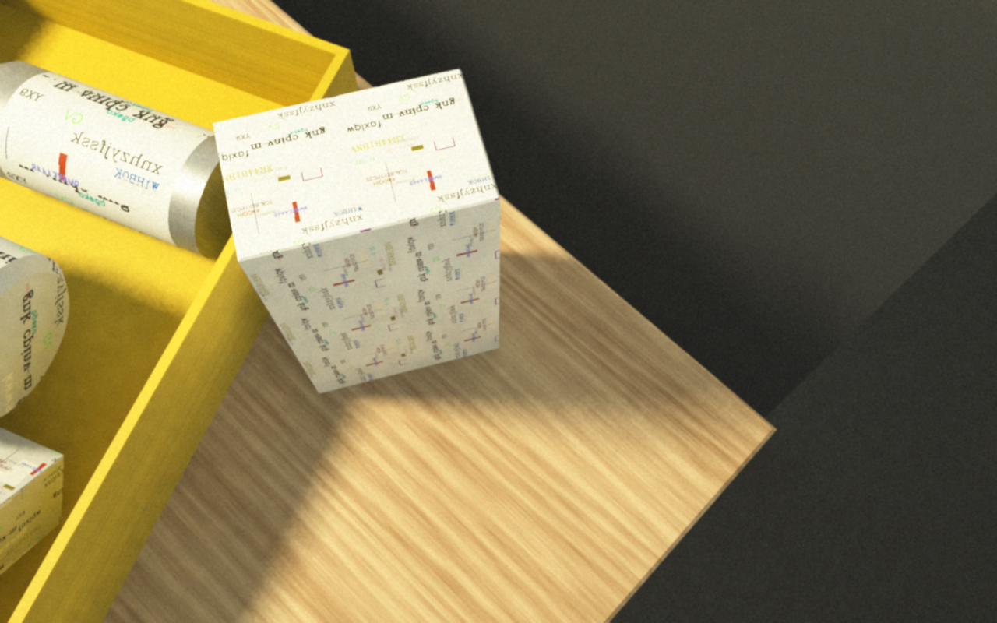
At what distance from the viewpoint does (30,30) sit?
0.562 meters

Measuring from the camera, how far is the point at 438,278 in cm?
38.7

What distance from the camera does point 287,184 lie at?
339mm

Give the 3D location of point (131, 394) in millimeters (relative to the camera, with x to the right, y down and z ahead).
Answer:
(-190, 43, 477)

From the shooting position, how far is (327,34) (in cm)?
128.7

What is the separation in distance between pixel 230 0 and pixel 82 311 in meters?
0.217

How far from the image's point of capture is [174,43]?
1.728ft

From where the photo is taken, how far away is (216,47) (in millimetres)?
512

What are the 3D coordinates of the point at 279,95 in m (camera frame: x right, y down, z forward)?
(-0.127, -0.125, 0.533)

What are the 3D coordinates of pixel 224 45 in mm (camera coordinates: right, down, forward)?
(-150, -146, 506)

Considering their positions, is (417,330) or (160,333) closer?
(417,330)

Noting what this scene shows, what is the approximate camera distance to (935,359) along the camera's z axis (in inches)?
48.62

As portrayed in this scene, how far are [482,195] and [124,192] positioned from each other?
0.719 feet

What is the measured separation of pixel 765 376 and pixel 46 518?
0.795m

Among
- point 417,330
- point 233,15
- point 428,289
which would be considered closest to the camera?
point 428,289

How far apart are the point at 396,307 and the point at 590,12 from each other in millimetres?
482

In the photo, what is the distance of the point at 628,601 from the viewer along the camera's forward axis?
1.118 m

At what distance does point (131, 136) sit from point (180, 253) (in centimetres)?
7.3

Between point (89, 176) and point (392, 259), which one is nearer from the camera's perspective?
point (392, 259)

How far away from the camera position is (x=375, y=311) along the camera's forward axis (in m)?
0.401

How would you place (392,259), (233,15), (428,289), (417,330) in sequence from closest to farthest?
1. (392,259)
2. (428,289)
3. (417,330)
4. (233,15)

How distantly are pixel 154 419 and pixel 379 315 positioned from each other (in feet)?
0.367
